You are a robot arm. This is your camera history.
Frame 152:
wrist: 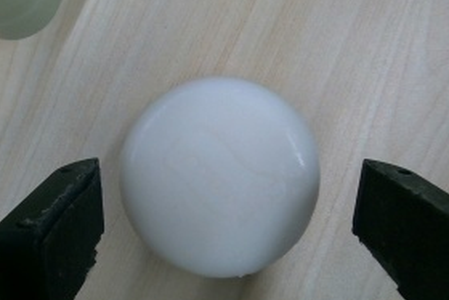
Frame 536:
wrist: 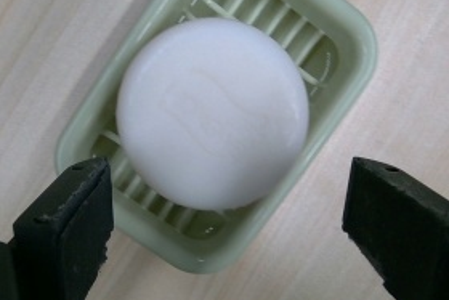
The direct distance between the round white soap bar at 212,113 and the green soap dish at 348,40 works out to 0.06 m.
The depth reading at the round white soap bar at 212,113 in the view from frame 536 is 0.11 m.
